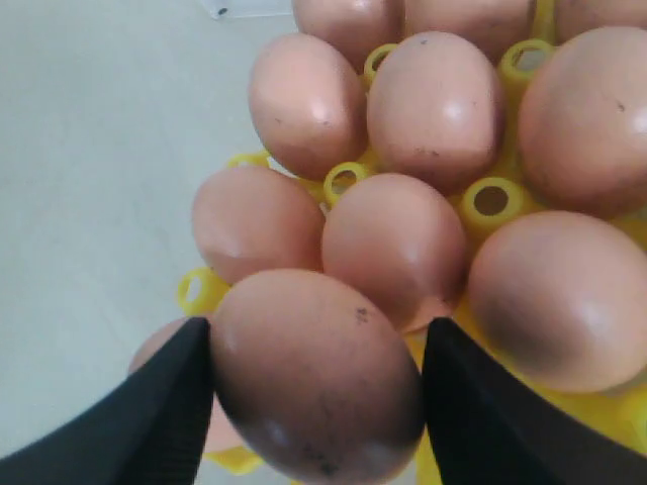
<question>please estimate depth for the brown egg located at <318, 379>
Answer in centimetres. Leave out the unit.</question>
<answer>9.5</answer>
<question>What depth would a depth sensor at the camera report for the point at <26, 441>? Answer in centimetres. Leave out the unit.</question>
<answer>25.4</answer>
<question>Estimate how far from the lens the point at <48, 174> is. Answer in centimetres. Leave out the unit.</question>
<answer>32.4</answer>
<question>The point at <397, 169> is less than 9.5 centimetres from camera, true? Yes or no?</question>
<answer>No</answer>
<question>which is deeper the point at <367, 360> or the point at <199, 20></question>
<answer>point at <199, 20></answer>
<question>What's the camera depth reading for the point at <316, 68>? Answer in centimetres. Leave out the unit.</question>
<answer>16.2</answer>
<question>Checking: how far is the point at <190, 123> from my camera right now? Answer in centimetres. Leave out the unit.</question>
<answer>28.5</answer>
<question>What is the distance between the point at <190, 123> and the brown egg located at <318, 379>, measured point to point? Answer in centimetres. Leave out the unit.</question>
<answer>22.5</answer>
